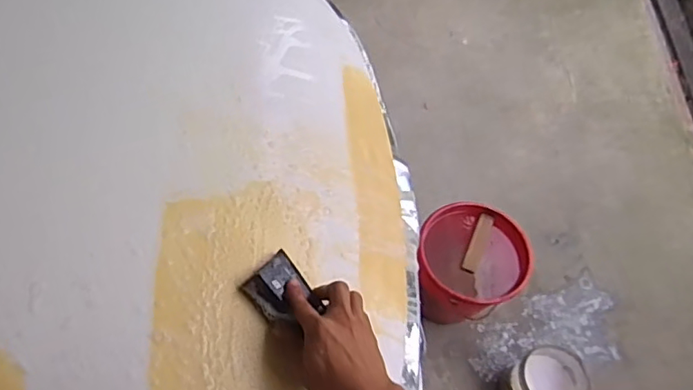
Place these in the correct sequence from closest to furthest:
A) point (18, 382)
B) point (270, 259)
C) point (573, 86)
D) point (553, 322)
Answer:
point (18, 382), point (270, 259), point (553, 322), point (573, 86)

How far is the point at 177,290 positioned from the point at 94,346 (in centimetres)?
10.0

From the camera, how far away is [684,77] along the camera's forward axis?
2226 mm

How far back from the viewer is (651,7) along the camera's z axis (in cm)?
244.8

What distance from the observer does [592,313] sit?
1619 mm

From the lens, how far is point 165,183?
1.981ft

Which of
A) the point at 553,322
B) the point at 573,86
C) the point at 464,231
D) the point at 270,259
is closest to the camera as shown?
the point at 270,259

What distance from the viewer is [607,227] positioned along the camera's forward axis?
180.3 centimetres

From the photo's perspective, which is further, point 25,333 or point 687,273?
point 687,273

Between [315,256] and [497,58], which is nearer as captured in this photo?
[315,256]

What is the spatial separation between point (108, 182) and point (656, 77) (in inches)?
86.15

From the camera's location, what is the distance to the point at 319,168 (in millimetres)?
727

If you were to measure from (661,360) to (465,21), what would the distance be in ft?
4.350

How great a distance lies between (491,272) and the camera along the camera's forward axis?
4.464 feet

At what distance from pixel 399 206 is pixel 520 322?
92.1cm

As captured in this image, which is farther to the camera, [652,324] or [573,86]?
[573,86]

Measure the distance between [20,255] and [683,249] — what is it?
6.189 ft

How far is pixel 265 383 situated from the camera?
55.6 centimetres

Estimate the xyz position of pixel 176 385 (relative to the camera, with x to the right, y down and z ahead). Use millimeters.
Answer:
(-171, 191, 509)

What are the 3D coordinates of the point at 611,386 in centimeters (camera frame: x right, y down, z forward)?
(69.9, 52.2, 154.9)

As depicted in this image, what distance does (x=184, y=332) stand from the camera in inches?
21.07

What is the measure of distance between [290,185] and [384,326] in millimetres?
213

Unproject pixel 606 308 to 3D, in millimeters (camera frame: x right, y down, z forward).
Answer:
(726, 334, 1663)
